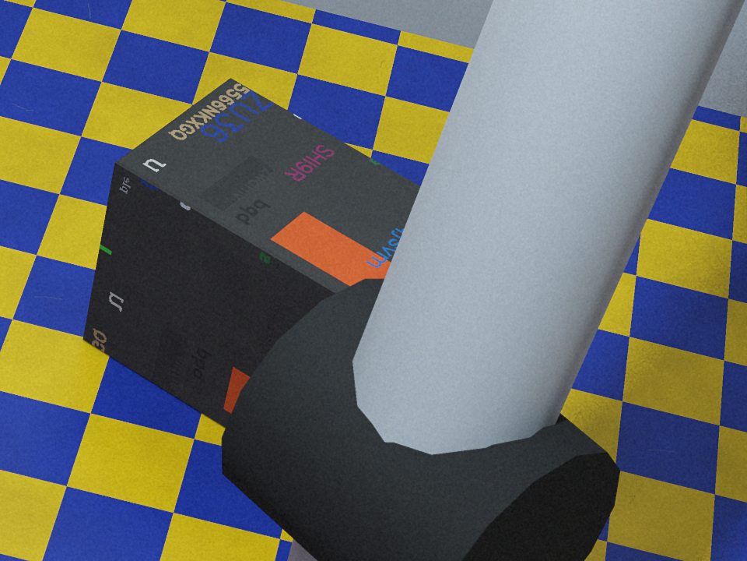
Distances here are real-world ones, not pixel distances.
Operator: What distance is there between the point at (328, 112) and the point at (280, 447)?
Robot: 41.5 centimeters.
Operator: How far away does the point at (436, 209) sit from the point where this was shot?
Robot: 64.4 centimeters.
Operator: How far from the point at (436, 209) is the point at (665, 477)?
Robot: 34.7 centimeters.
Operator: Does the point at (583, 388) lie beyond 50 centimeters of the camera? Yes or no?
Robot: Yes.
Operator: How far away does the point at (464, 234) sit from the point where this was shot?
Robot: 63.9 centimeters.
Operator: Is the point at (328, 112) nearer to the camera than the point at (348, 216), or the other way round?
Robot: The point at (348, 216).
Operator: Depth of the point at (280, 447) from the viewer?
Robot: 68.5 centimeters.
